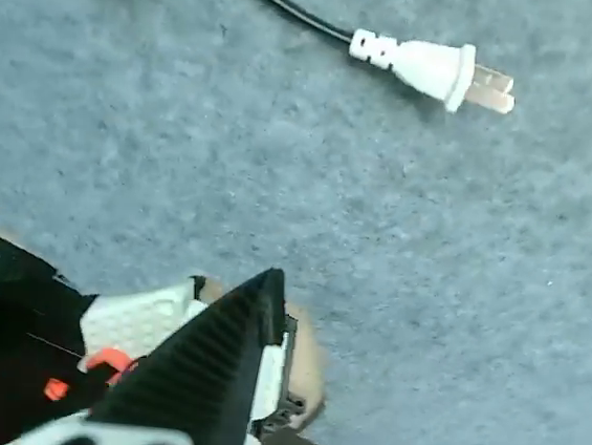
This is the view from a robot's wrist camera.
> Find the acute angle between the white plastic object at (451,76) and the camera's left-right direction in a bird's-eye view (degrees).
21 deg
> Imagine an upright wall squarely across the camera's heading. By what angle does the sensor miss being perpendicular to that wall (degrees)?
36 deg
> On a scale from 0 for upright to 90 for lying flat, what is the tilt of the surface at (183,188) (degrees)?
90 deg
